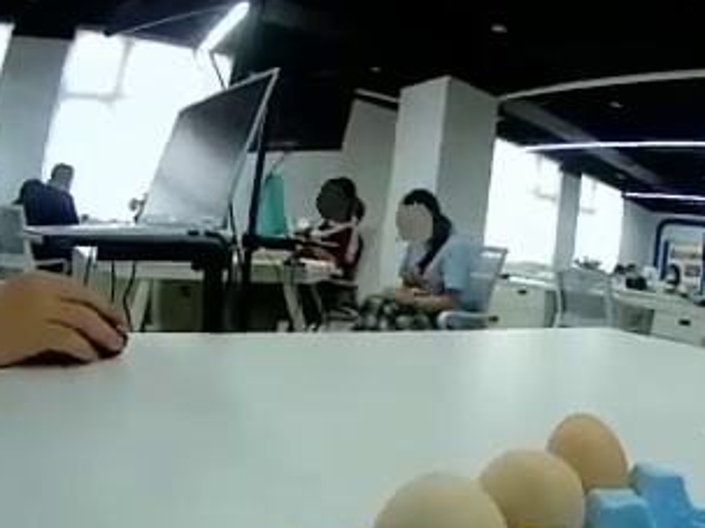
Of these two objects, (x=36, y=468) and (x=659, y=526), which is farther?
(x=36, y=468)

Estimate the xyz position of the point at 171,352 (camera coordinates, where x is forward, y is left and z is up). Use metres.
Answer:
(0.469, 0.186, -0.085)

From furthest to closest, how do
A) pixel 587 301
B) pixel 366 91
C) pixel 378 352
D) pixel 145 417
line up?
pixel 366 91 → pixel 587 301 → pixel 378 352 → pixel 145 417

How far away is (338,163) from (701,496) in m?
5.060

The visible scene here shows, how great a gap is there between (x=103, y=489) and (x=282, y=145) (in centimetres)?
187.9

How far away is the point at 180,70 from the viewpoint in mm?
4244

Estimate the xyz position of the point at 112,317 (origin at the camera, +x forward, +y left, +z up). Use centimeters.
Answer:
(43.3, 23.4, -4.6)

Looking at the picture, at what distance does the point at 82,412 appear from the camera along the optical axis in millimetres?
284

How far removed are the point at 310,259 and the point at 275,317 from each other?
345mm

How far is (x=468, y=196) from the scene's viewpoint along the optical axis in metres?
4.573

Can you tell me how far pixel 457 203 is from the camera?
4525 mm

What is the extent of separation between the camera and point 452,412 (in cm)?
36.0

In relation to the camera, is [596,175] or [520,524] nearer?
[520,524]

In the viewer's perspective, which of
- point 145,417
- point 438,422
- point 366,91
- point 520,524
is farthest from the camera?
point 366,91

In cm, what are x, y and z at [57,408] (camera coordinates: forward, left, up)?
(28.2, 20.7, -9.0)

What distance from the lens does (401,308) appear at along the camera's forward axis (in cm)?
221.3

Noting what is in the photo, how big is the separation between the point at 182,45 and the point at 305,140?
3.158 metres

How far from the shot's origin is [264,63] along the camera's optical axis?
4423mm

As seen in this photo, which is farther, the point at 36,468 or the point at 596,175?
the point at 596,175

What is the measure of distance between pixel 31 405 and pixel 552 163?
19.173ft

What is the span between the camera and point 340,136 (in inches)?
73.76

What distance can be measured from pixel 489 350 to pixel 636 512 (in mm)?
505

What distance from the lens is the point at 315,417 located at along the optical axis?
0.333 metres
